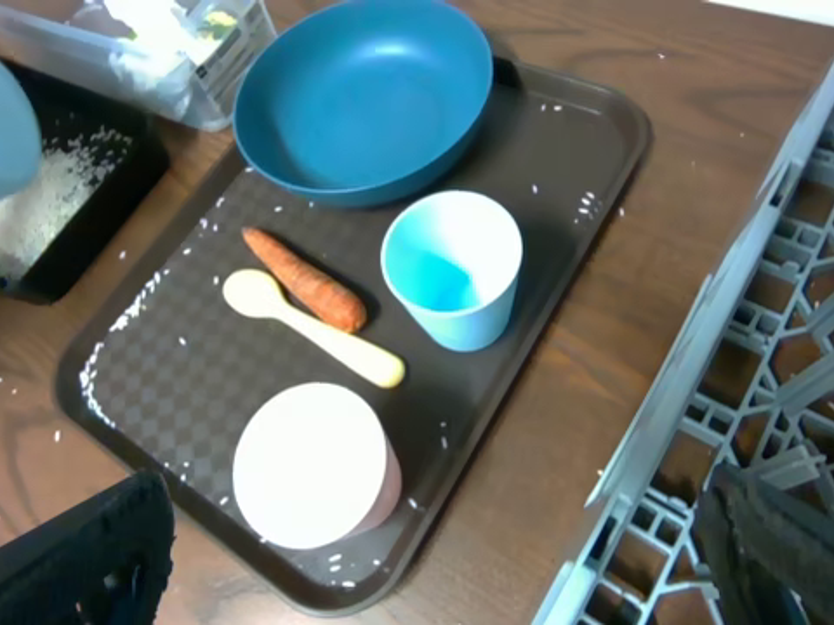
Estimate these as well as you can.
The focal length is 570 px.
If you push the brown tray at (181, 372) toward the centre of the photo, on which side of it are you, right or left?
Left
Moving the brown tray at (181, 372) the least distance sideways to touch a side border, which border, right or left, would it touch?
Left
